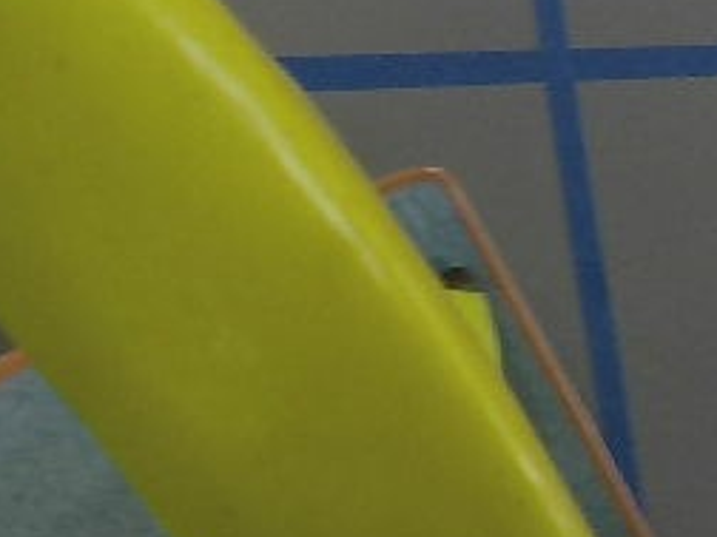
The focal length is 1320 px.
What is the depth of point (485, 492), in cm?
11.7
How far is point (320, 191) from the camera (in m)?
0.117
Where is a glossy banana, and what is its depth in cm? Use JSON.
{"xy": [118, 171], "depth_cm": 11.1}
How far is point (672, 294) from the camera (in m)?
0.425
